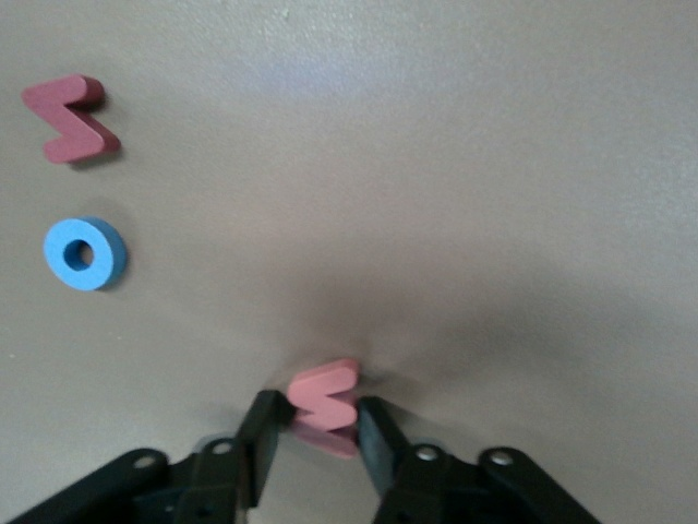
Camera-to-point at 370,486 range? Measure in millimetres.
162

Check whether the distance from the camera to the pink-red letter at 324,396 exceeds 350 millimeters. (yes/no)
No

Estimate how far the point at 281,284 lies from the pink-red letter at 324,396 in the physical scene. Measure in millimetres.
42

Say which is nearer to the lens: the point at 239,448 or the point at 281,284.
point at 239,448

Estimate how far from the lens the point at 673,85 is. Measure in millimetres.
122

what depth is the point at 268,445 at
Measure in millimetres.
147

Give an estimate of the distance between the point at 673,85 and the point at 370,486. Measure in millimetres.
168

